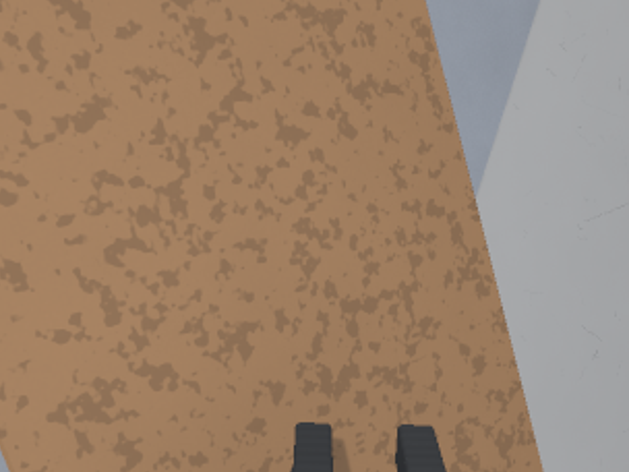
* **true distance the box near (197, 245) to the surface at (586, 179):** 7.2 in
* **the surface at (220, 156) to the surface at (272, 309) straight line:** 1.3 in
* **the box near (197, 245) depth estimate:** 5.0 in
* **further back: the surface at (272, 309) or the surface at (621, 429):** The surface at (621, 429)
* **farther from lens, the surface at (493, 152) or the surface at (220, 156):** The surface at (493, 152)
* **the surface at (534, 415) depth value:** 9.5 in
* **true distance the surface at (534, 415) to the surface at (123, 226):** 7.1 in
